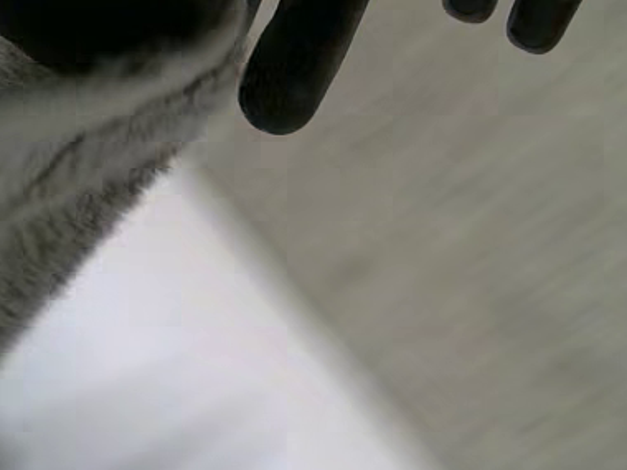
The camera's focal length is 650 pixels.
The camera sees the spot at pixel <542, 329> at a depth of 0.568 m.
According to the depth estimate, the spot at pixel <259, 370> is 0.526 m from the camera.
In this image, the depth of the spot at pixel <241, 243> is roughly 0.656 m.
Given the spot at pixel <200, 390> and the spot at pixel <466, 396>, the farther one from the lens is the spot at pixel <466, 396>.
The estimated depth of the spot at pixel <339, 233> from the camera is 0.630 m.
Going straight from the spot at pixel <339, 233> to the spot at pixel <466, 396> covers 0.186 m.
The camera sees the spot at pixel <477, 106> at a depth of 0.572 m.
